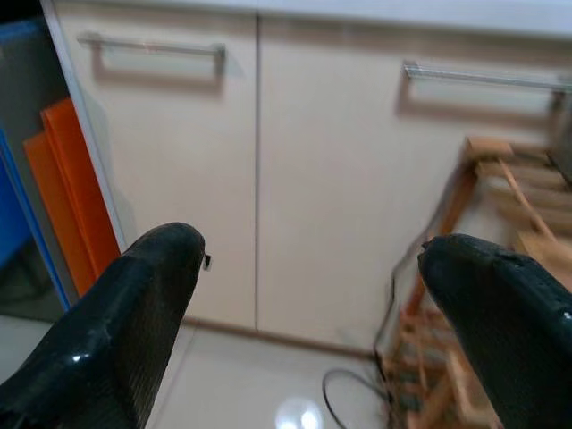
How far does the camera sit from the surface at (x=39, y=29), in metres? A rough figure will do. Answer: 0.52 m.
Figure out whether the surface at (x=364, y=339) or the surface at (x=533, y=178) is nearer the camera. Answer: The surface at (x=533, y=178).
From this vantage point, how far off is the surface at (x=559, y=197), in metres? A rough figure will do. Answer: 0.38 m.
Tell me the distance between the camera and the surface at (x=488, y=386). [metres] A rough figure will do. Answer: 0.08 m.
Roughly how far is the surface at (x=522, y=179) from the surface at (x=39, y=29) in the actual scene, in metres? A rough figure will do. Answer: 0.68 m.
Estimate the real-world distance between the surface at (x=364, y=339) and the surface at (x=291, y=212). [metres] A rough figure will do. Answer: 0.38 m.
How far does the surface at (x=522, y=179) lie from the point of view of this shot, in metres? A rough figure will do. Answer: 0.41 m.
